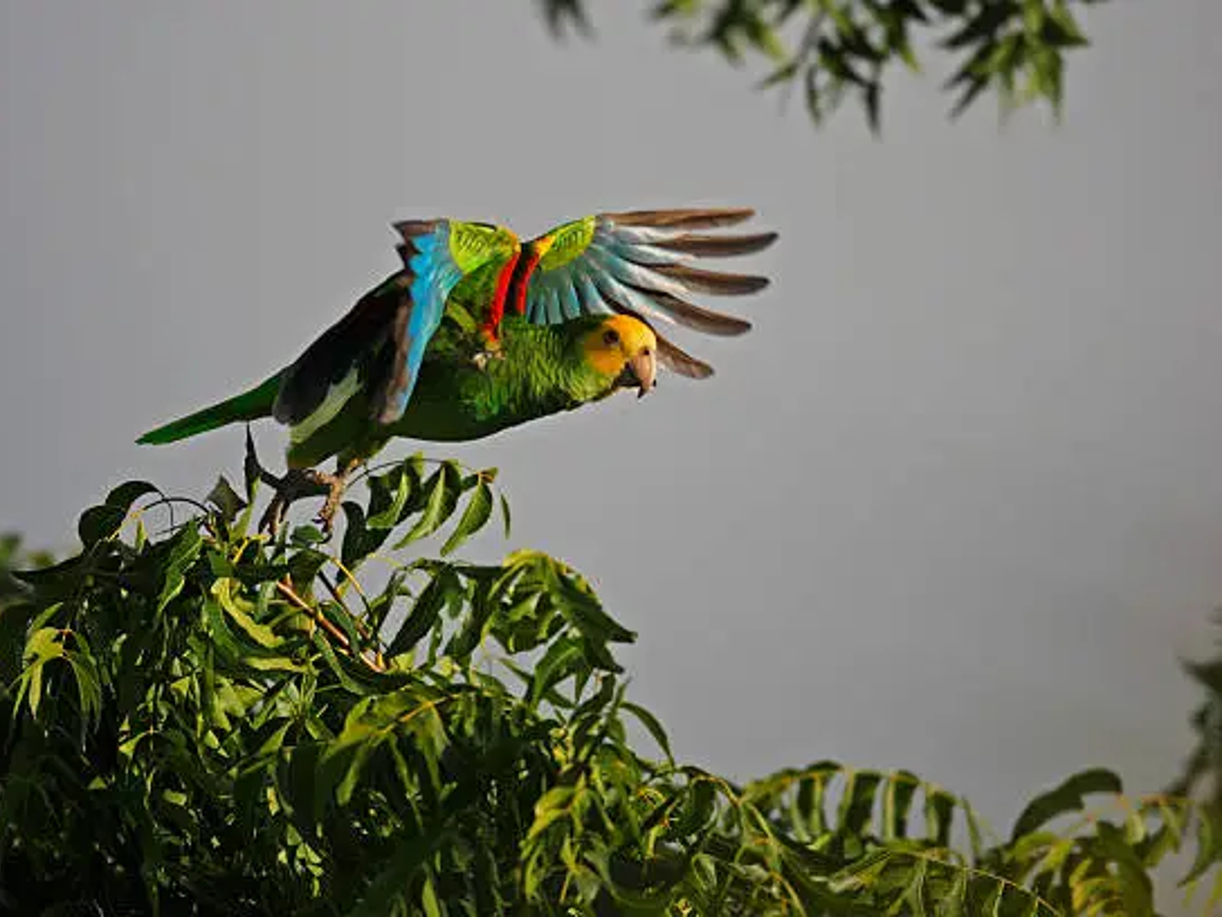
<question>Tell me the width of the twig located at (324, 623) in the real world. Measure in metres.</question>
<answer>0.005 metres</answer>
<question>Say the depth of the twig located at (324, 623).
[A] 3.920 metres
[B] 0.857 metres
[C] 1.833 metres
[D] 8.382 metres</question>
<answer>[C]</answer>
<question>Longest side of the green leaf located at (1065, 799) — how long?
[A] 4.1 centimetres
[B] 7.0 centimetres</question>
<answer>[B]</answer>
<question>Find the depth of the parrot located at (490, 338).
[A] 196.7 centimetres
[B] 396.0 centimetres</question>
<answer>[A]</answer>
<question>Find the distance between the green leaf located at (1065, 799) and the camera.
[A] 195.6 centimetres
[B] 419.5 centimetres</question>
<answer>[A]</answer>
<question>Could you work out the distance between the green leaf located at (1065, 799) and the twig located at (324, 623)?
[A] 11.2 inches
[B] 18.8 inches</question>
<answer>[B]</answer>
